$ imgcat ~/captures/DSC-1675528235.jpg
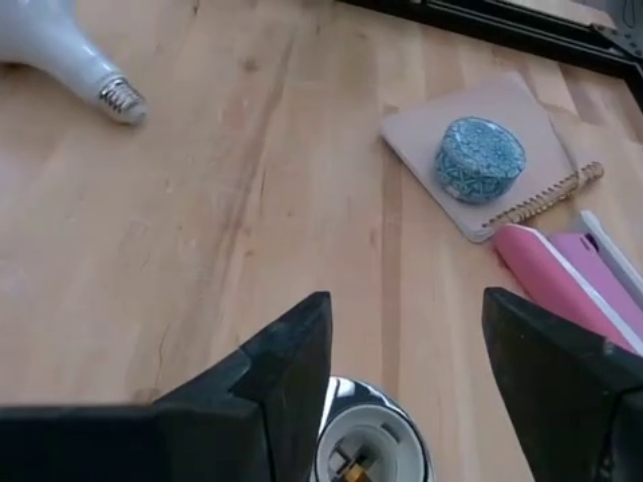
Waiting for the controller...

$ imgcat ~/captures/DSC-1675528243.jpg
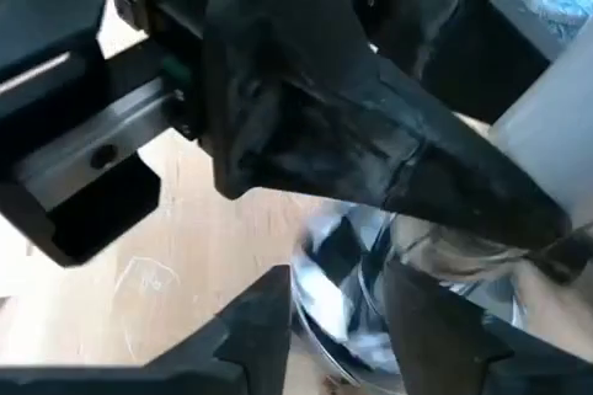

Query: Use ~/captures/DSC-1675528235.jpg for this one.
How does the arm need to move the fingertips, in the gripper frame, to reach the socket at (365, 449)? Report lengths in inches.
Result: left: 0.4; down: 4.6; forward: 2.9
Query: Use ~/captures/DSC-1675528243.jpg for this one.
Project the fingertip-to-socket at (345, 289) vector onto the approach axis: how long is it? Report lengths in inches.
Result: 2.7
